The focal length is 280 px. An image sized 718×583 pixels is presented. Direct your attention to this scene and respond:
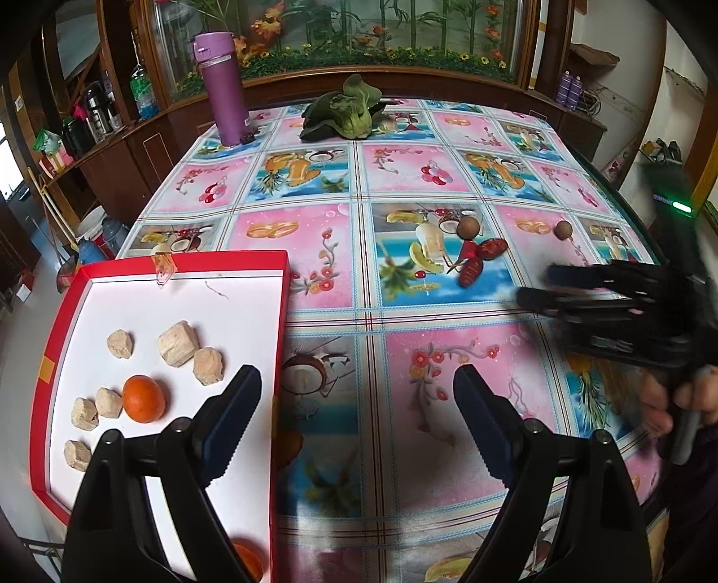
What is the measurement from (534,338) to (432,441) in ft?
0.374

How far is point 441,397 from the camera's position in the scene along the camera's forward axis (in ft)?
0.534

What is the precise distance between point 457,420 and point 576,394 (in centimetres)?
10.6

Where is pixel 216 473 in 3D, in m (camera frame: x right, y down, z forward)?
(-0.043, 0.055, 0.064)

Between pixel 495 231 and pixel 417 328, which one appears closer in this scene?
pixel 417 328

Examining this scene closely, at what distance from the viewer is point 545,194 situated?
0.296 meters

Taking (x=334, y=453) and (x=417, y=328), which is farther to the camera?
(x=417, y=328)

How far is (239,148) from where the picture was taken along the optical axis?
37.3cm

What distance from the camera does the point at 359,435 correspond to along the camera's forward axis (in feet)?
0.496

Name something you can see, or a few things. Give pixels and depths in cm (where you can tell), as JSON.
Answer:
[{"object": "counter", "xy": [404, 314], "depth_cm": 19.9}, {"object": "dark wooden cabinet", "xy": [134, 148]}, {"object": "tray", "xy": [281, 314], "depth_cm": 17.1}, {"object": "glass panel", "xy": [359, 32]}]

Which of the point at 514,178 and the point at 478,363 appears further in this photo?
the point at 514,178

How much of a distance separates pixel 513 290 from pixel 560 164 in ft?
1.219

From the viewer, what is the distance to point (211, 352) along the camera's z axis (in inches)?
6.33

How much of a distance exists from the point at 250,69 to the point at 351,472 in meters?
1.343

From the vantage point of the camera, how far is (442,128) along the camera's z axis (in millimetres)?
397

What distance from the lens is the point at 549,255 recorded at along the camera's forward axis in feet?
0.762

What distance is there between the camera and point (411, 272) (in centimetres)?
22.0

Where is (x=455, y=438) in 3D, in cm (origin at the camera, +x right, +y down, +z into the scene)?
(6.2, 8.8, 14.7)
